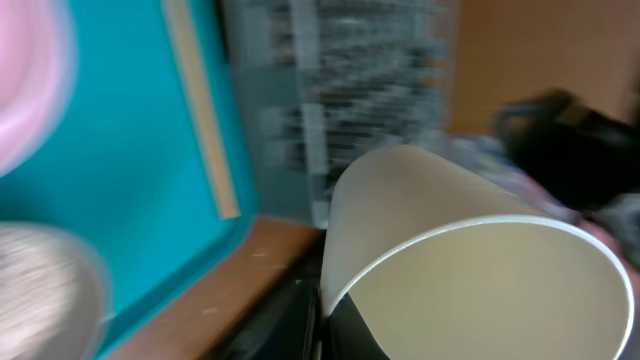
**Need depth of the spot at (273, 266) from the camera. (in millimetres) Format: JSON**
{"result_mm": 439}

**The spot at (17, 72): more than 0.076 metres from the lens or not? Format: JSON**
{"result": true}

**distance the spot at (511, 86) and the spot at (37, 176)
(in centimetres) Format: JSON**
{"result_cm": 88.3}

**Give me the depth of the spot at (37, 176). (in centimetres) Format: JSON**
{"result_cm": 20.7}

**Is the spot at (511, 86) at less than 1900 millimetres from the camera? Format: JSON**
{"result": true}

